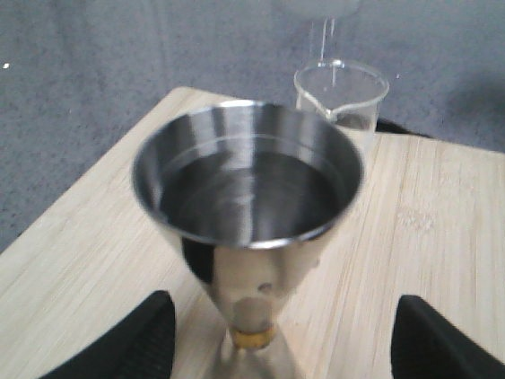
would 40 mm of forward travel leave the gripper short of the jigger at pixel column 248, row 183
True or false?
False

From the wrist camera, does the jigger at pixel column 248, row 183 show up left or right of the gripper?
left

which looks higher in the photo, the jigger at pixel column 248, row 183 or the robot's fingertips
The jigger at pixel column 248, row 183

